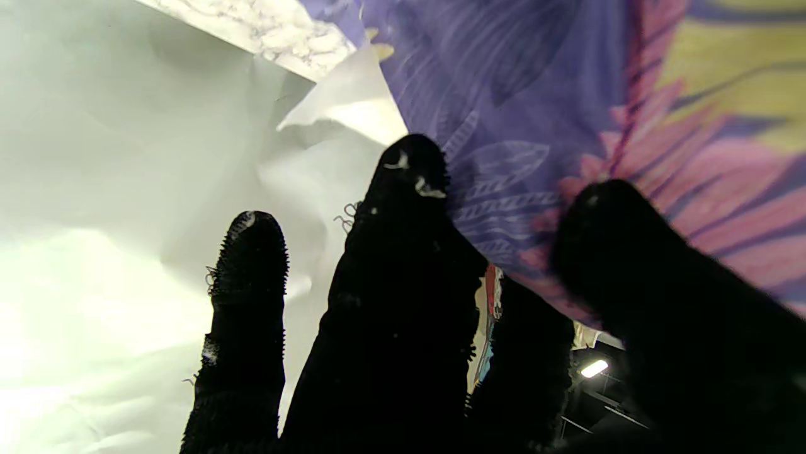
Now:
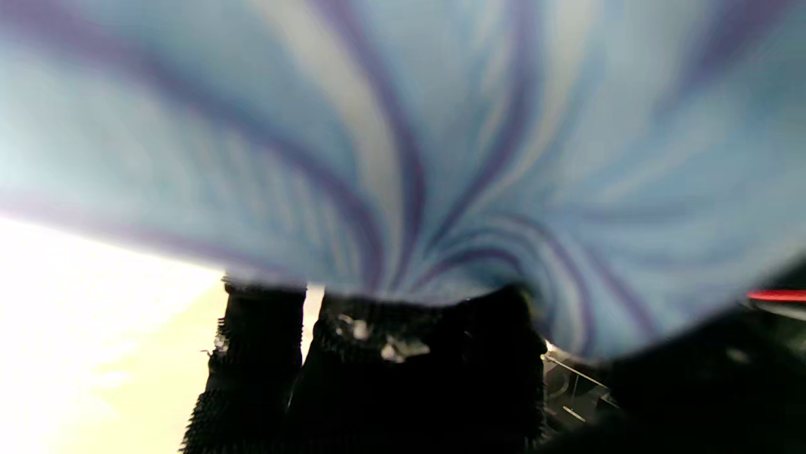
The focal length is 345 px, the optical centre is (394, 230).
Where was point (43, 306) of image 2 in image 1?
[68, 356]
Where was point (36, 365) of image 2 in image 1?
[48, 423]
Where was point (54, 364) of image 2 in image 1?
[68, 422]
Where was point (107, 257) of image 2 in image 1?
[143, 301]
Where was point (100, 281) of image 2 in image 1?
[131, 327]
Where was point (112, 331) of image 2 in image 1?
[134, 383]
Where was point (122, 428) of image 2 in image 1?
out of view
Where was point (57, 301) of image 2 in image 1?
[84, 350]
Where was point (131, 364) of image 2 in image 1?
[149, 420]
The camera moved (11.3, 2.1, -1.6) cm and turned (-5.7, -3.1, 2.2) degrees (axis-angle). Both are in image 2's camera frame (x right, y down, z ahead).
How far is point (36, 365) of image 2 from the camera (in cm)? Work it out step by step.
Same point in image 1: (48, 423)
Lens distortion: too large to triangulate
Depth by eye ≈ 48.3 cm
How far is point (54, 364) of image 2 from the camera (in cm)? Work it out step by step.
Same point in image 1: (68, 422)
Lens distortion: too large to triangulate
Depth by eye ≈ 50.0 cm
